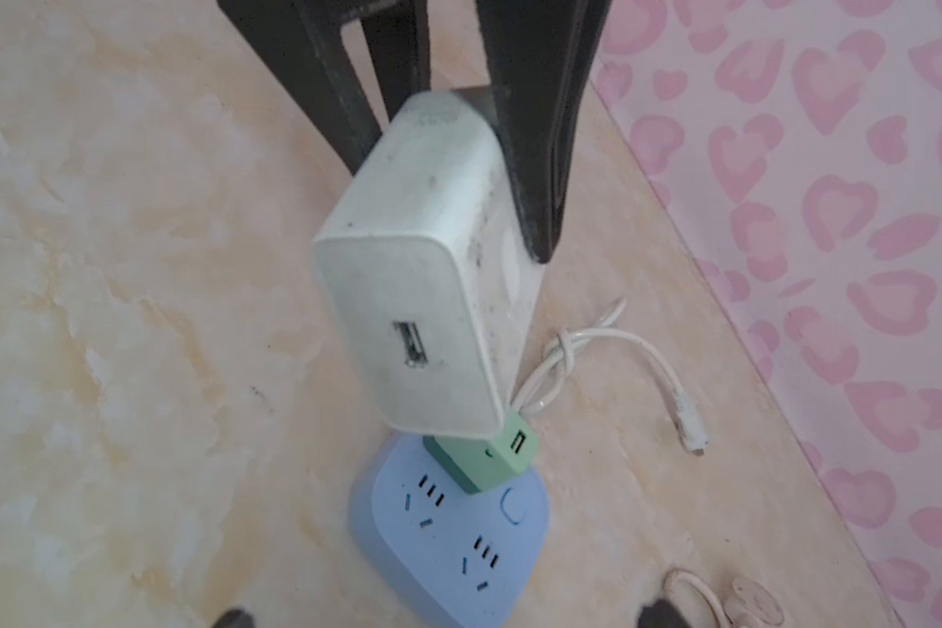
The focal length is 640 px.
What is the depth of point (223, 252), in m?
0.36
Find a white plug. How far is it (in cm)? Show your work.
Position in the image: (426, 296)
Edges: (383, 144), (491, 437)
Size in pixels = √((491 - 383)² + (437 - 144)²) = 312 px
True size ≈ 6.4 cm
Depth = focal length · true size / size in pixels = 640 · 6.4 / 312 = 13.1 cm
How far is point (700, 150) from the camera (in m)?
0.66
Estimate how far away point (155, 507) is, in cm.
28.5
